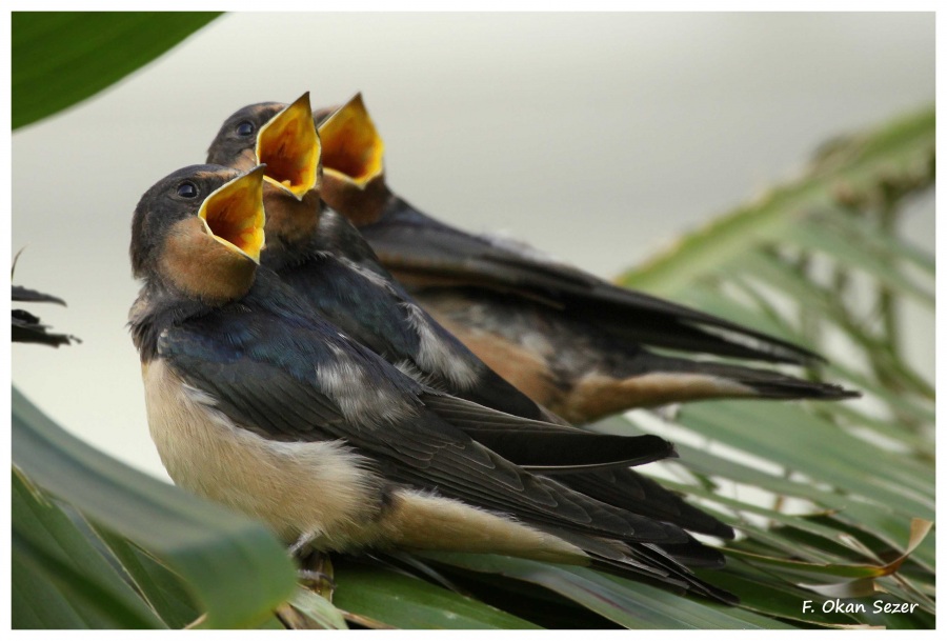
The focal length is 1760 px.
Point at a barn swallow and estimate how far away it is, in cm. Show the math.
Location: (331, 409)
Opposite edges: (134, 271), (731, 599)
Span in pixels = √((731 - 134)² + (599 - 271)²) = 681 px
Actual span ≈ 13.3 cm
Depth = focal length · actual span / span in pixels = 1760 · 13.3 / 681 = 34.4 cm
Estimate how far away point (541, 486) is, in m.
0.339
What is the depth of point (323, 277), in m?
0.381
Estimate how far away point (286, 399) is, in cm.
34.4
